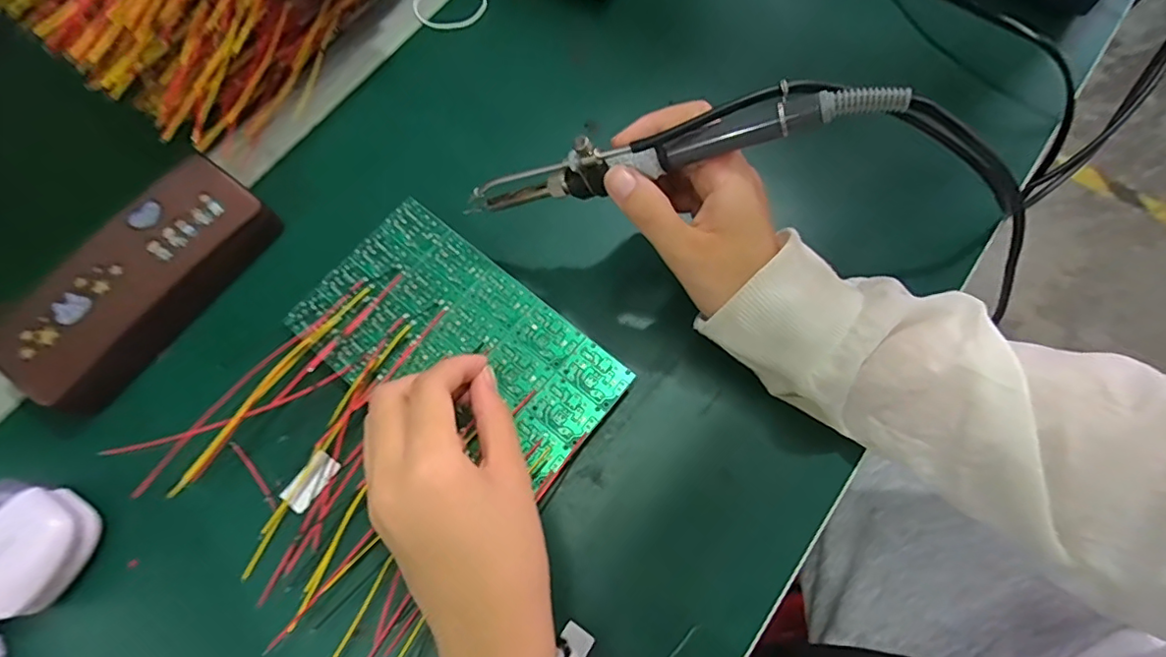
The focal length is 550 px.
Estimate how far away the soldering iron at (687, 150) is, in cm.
24.9
